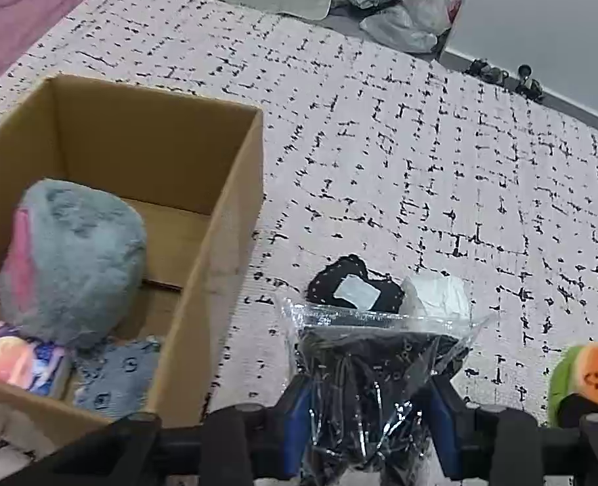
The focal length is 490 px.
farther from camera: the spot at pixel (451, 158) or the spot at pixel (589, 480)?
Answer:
the spot at pixel (451, 158)
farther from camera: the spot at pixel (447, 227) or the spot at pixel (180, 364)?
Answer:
the spot at pixel (447, 227)
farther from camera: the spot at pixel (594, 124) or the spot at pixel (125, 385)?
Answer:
the spot at pixel (594, 124)
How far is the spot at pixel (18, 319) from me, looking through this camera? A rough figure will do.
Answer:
22 centimetres
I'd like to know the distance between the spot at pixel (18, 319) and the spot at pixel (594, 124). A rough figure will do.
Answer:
160 centimetres
